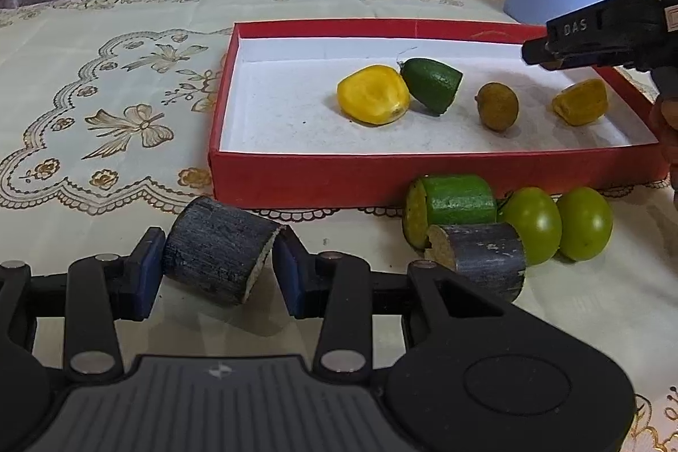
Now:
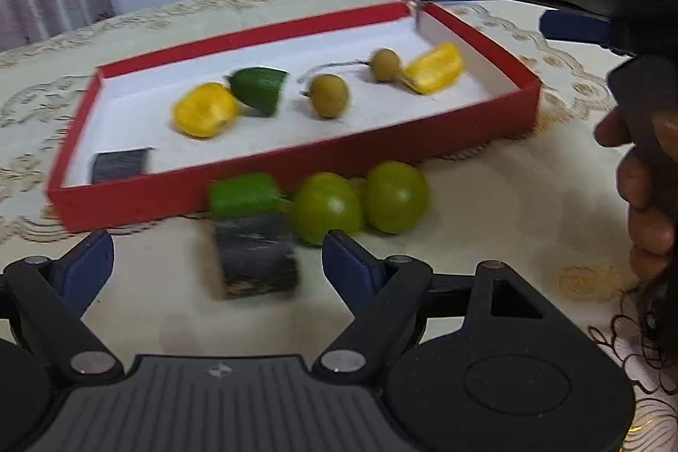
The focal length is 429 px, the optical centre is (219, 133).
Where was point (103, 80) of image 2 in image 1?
[240, 40]
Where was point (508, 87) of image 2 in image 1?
[648, 136]
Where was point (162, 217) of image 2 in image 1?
[339, 206]
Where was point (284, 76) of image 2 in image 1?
[459, 76]
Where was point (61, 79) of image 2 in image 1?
[174, 31]
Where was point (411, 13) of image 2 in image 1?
hidden
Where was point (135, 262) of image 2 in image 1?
hidden
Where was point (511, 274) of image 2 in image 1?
on the gripper
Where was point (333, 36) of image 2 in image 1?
[481, 46]
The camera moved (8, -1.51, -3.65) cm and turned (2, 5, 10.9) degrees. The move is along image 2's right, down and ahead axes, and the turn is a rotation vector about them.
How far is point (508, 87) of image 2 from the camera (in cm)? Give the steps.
Same point in image 1: (648, 136)
Lens distortion: too large to triangulate
Depth ≈ 25.5 cm
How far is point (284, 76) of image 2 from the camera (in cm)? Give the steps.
Same point in image 1: (459, 76)
Lens distortion: too large to triangulate
Depth ≈ 29.5 cm
